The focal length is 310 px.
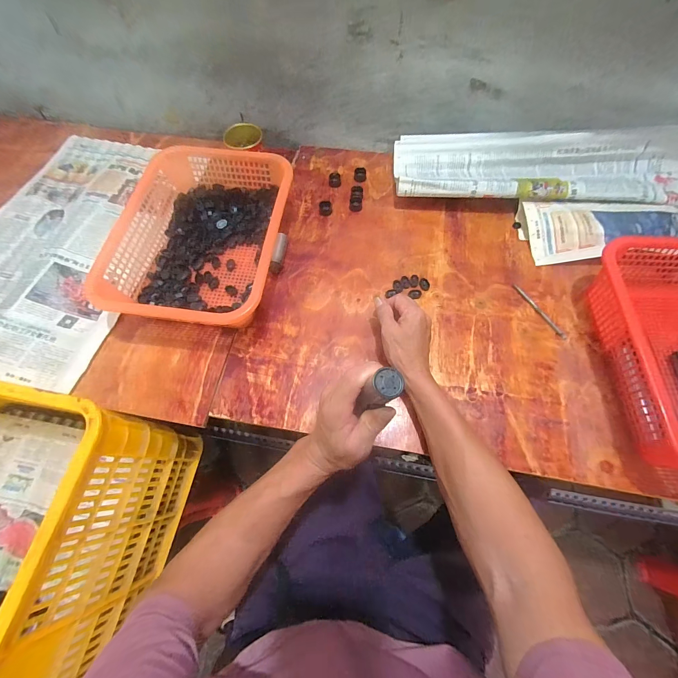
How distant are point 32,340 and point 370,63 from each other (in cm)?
72.3

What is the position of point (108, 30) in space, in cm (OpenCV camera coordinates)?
(-41.2, -55.2, 55.4)

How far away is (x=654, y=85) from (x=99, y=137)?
1.059 m

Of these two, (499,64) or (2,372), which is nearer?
(2,372)

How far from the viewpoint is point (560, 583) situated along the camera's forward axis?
0.272m

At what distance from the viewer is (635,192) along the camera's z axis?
0.550 meters

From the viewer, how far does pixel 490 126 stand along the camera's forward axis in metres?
0.592

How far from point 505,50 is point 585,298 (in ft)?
1.372

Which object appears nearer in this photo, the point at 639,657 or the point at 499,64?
the point at 499,64

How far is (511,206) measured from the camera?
59.0cm

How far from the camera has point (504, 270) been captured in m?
0.546

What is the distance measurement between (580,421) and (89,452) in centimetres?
64.7

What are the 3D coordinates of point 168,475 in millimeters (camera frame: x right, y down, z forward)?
(-301, 240, 547)

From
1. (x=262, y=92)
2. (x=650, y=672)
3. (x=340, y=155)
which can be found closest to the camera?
(x=262, y=92)

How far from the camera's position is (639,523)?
920 mm

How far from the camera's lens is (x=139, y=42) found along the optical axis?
0.565 metres

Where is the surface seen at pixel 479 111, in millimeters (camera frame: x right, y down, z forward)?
(261, -423, 577)

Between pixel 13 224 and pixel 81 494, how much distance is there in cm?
56.1

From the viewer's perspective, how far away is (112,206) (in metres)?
0.601

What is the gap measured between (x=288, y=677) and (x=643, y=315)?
2.240 feet

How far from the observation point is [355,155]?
0.677 meters

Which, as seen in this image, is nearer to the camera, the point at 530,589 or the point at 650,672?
the point at 530,589

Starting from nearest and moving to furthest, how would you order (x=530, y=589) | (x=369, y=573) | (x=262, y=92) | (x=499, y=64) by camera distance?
(x=530, y=589) < (x=369, y=573) < (x=499, y=64) < (x=262, y=92)
